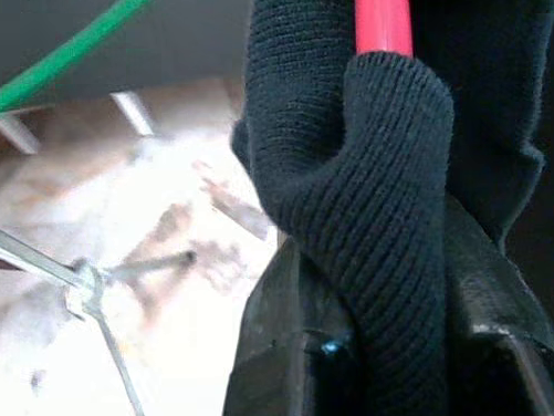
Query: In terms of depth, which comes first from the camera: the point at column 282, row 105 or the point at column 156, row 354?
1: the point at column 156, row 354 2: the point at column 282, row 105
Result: 2
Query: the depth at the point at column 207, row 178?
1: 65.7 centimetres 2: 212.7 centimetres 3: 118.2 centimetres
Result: 3
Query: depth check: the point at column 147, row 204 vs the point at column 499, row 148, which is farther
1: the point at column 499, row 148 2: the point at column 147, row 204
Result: 2
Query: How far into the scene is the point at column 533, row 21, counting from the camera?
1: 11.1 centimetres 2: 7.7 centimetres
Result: 2
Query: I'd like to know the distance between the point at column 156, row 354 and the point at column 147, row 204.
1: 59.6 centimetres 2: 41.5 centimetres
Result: 2
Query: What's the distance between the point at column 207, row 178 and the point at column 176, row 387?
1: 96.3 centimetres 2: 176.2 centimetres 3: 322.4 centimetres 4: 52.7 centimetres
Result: 4
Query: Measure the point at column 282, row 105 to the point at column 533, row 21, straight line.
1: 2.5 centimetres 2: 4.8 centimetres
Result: 2
